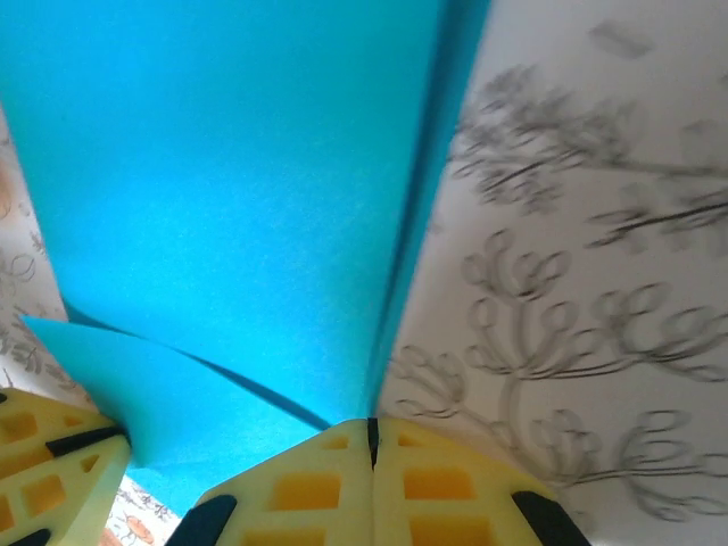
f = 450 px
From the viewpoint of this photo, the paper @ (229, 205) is 8.7 centimetres away.
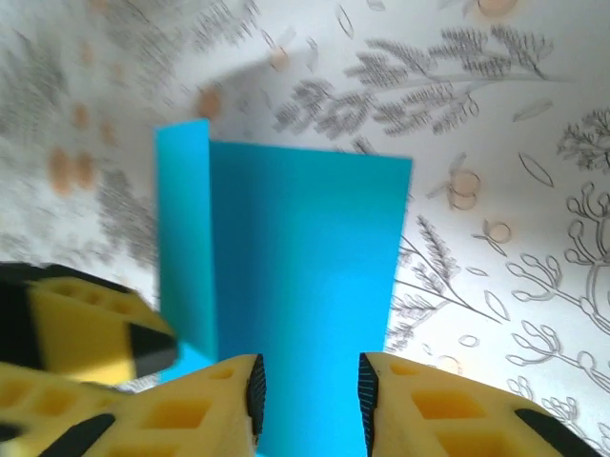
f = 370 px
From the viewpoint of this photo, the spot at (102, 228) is 27.2 centimetres away.
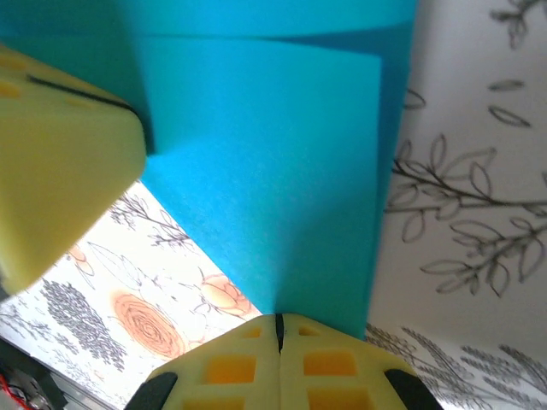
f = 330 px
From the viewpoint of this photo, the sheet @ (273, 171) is 7.0 centimetres away.
